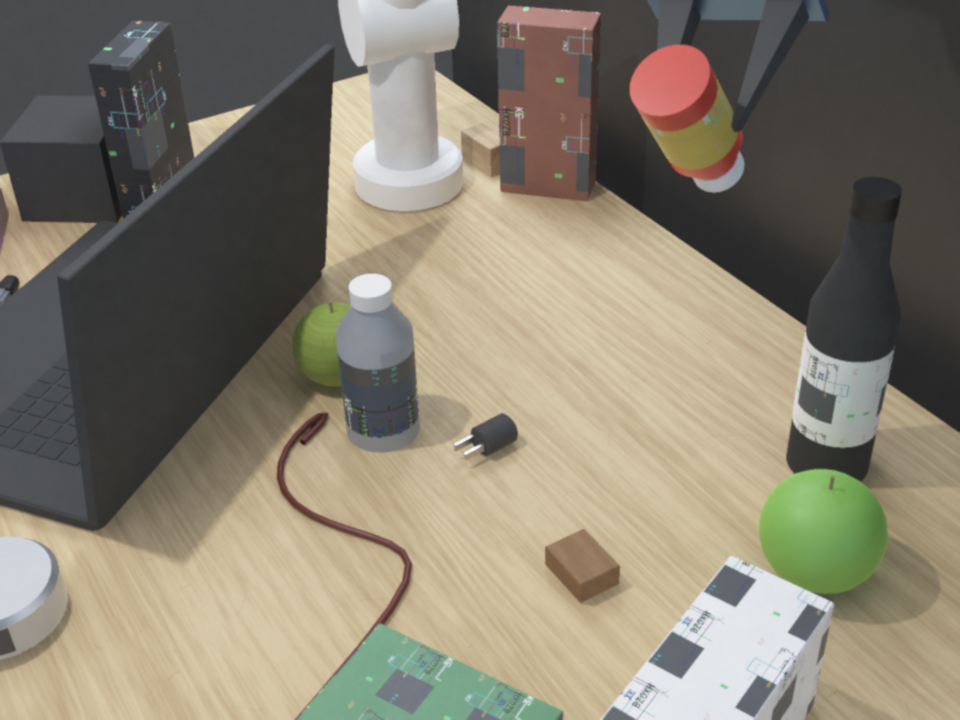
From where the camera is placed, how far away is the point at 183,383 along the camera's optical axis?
0.960 metres

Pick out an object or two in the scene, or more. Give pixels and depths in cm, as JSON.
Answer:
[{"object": "bottle", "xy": [849, 342], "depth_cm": 84.9}, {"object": "block", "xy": [481, 148], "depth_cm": 129.7}]

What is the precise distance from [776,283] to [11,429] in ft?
2.219

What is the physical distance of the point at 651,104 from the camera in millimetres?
661

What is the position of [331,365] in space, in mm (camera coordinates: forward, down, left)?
(1000, 4, 116)

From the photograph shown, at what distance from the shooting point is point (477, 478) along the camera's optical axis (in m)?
0.946

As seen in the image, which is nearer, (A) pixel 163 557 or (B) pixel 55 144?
(A) pixel 163 557

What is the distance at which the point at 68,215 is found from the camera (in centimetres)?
124.9

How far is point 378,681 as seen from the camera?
0.732 meters

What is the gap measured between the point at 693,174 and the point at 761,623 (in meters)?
0.251

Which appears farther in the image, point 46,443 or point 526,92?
point 526,92

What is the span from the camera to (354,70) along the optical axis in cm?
315.7

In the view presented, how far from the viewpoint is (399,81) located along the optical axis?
1.190m

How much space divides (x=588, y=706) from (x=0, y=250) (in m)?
0.745

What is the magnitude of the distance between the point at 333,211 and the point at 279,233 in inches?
8.78

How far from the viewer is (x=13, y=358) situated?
105.9cm

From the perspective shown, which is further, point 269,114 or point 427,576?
point 269,114

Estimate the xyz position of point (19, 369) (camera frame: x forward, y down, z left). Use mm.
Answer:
(1047, 8, 376)
